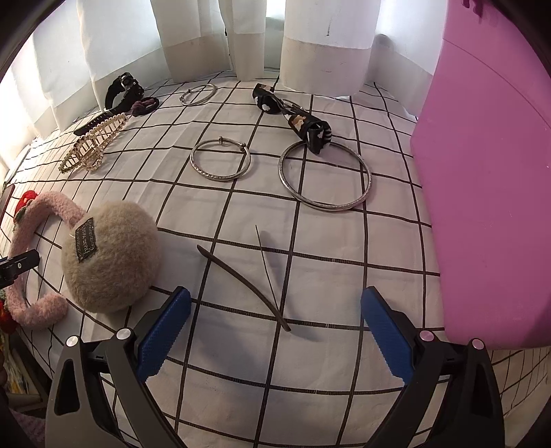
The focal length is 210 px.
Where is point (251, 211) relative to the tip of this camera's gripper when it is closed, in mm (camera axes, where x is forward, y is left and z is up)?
(7, 16, 52)

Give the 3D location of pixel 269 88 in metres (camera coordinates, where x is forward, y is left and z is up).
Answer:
(0.193, 0.006, 0.162)

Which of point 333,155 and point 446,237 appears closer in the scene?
point 446,237

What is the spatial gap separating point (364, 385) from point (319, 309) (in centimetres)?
5.5

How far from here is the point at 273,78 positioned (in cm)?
22.4

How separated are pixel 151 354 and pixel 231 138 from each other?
16.8 cm

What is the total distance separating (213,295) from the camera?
4.44 inches

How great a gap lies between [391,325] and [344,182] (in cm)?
10.6

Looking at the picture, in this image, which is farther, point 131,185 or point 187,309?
point 131,185

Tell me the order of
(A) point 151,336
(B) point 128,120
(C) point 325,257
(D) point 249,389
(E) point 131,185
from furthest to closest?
(B) point 128,120 → (E) point 131,185 → (C) point 325,257 → (D) point 249,389 → (A) point 151,336

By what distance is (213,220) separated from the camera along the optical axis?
0.437 feet

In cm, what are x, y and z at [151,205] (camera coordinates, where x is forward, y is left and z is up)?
(13.8, 9.2, 2.2)

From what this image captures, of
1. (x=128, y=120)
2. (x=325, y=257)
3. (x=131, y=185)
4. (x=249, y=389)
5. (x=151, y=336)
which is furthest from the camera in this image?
(x=128, y=120)

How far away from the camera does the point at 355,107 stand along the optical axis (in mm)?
196

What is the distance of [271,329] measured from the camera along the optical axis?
0.346ft

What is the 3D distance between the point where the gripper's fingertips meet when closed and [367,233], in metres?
0.070

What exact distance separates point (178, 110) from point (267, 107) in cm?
10.5

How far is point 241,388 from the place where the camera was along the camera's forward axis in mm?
90

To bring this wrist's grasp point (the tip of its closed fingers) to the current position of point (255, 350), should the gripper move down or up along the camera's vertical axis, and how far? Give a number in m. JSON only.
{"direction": "down", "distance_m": 0.025}

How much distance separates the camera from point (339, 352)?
9.9 cm

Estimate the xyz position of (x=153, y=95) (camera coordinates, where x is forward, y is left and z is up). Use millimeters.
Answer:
(222, 178, 205)

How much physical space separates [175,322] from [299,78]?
0.819ft

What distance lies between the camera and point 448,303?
0.323 feet

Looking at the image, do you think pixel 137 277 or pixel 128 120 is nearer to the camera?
pixel 137 277

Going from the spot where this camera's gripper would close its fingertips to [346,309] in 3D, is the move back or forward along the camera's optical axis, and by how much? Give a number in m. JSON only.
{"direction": "back", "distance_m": 0.020}

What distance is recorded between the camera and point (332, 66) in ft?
0.531

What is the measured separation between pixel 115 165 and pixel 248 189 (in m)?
0.148
